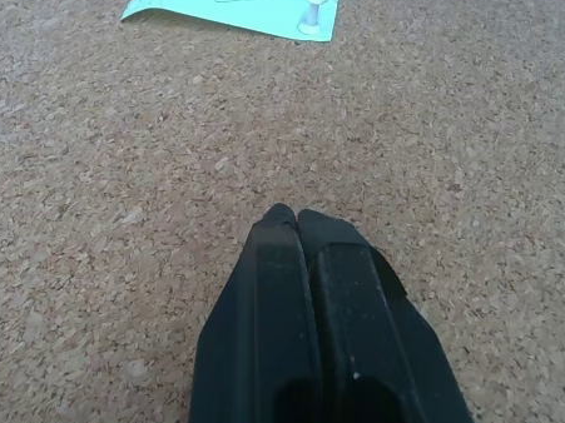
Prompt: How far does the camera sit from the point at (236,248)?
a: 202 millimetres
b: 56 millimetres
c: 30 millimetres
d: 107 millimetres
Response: d

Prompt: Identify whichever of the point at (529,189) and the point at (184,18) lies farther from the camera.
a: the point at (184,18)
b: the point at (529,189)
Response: a

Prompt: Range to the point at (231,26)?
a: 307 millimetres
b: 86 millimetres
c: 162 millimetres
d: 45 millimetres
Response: c

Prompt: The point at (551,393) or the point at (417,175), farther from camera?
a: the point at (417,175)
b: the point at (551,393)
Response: a

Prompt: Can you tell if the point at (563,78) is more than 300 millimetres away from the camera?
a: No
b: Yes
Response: a

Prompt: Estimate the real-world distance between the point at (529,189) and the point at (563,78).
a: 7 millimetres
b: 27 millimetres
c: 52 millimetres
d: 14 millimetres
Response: c

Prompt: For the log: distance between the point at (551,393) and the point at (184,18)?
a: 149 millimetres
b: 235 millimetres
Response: a

